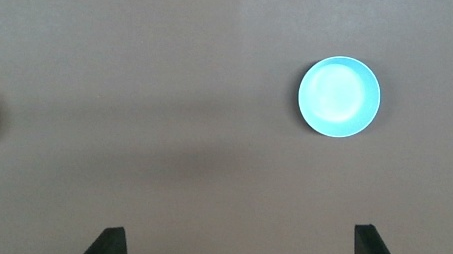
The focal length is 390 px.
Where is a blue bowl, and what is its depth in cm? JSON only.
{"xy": [338, 95], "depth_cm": 60.3}
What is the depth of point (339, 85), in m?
0.601
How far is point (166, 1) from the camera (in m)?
0.604
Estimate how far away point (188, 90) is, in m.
0.617
